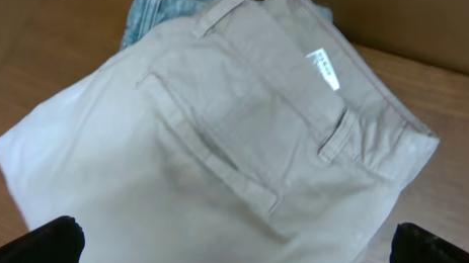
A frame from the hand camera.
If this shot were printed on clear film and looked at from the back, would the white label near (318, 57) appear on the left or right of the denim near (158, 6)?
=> left
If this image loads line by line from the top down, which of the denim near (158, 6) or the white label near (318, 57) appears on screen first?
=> the denim
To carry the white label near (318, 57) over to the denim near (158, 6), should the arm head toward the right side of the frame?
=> no
